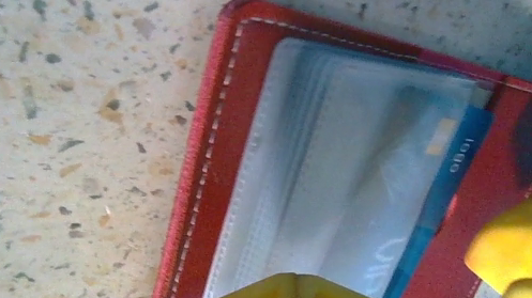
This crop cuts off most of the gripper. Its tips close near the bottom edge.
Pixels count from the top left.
What's the left-right separation from the fingertips to the blue credit card at (476, 121) (cm)?
5.3 cm right

Tell me how much farther the gripper must advance to line up with the blue credit card at (476, 121). I need it in cm.
Around 4.5 cm

